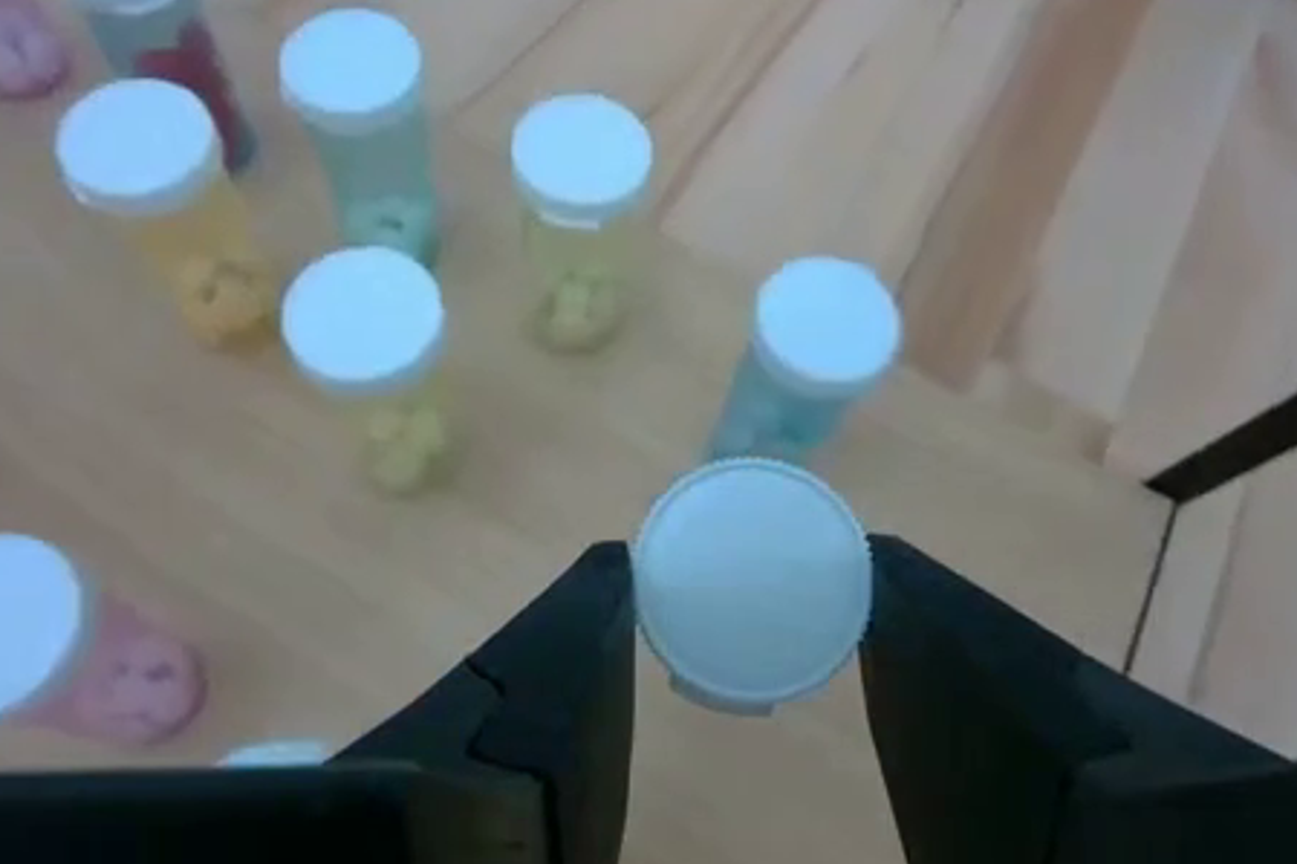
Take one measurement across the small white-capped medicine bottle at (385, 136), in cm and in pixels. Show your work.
Real size ≈ 2.3 cm
Opposite edges: (313, 144), (428, 132)
Apparent size = sqrt((428 - 313)^2 + (144 - 132)^2) = 116 px
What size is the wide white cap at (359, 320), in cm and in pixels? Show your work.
Real size ≈ 2.7 cm
Opposite edges: (281, 320), (443, 320)
Apparent size = 443 - 281 = 162 px
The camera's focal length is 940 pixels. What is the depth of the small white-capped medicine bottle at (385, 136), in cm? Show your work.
Depth = focal length * real size / apparent size = 940 * 2.3 / 116 = 18.6 cm
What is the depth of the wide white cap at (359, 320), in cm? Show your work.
Depth = focal length * real size / apparent size = 940 * 2.7 / 162 = 15.7 cm
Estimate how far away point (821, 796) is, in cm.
19.2
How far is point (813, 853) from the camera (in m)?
0.188
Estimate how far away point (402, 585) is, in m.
0.201
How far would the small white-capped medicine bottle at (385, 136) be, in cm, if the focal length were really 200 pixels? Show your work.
Depth = focal length * real size / apparent size = 200 * 2.3 / 116 = 4.0 cm
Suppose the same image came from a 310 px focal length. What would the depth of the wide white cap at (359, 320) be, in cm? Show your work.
Depth = focal length * real size / apparent size = 310 * 2.7 / 162 = 5.2 cm
